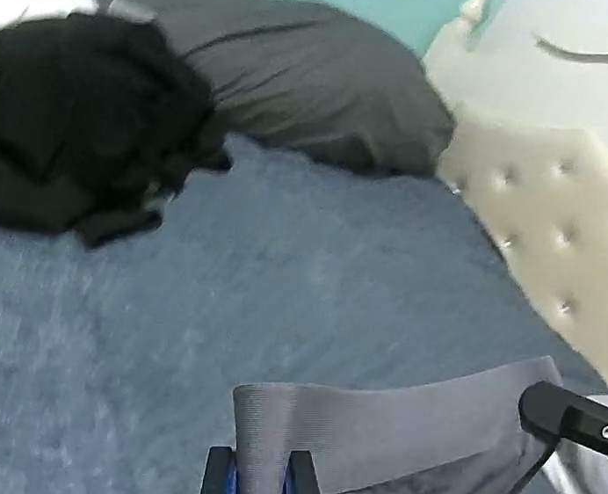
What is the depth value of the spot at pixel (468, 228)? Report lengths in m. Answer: 1.12
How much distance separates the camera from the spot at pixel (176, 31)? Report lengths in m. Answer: 0.82
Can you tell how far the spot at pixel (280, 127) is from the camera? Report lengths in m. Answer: 0.95
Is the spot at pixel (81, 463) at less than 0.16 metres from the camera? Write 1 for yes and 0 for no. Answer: 0
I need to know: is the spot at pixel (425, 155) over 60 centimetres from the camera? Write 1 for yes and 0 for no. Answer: 1
